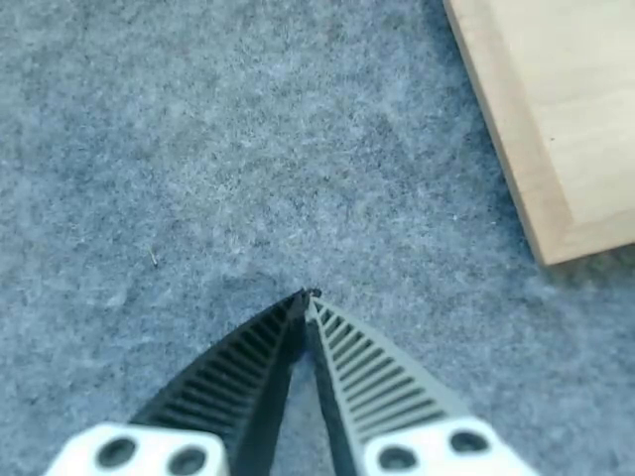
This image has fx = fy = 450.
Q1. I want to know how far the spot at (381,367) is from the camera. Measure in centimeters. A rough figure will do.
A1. 9 cm

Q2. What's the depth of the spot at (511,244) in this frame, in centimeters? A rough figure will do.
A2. 13 cm

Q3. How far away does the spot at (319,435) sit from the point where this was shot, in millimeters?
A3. 129 mm

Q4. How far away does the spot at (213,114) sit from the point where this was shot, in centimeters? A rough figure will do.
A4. 15 cm

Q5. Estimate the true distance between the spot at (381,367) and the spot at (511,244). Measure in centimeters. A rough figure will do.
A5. 6 cm

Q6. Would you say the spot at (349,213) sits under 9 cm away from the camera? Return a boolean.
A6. False

